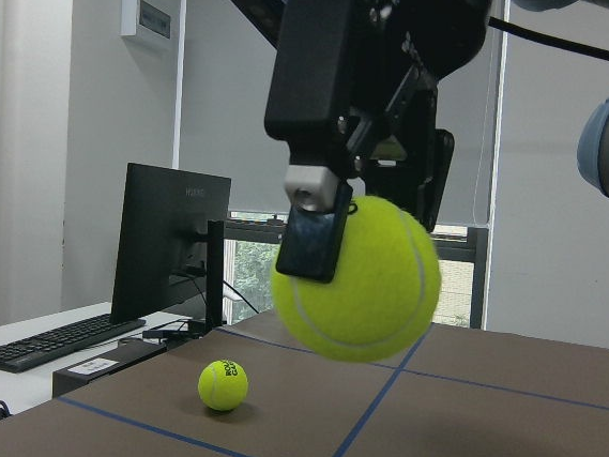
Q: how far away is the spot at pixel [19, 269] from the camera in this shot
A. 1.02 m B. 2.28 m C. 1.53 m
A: B
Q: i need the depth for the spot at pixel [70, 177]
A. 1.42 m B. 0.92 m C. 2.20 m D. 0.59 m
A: C
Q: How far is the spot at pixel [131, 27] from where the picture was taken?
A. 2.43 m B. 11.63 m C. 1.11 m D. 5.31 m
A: A
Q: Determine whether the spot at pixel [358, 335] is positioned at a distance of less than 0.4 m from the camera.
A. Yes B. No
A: A
